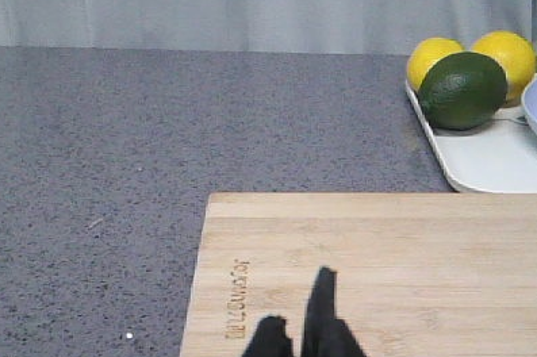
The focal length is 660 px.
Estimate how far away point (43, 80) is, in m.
0.693
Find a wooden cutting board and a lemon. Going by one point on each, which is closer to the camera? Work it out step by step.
Wooden cutting board: pixel (493, 306), depth ~ 36.0 cm
Lemon: pixel (430, 49), depth ~ 64.8 cm
Depths: 36.0 < 64.8
Answer: wooden cutting board
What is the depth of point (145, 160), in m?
0.542
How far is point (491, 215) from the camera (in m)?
0.444
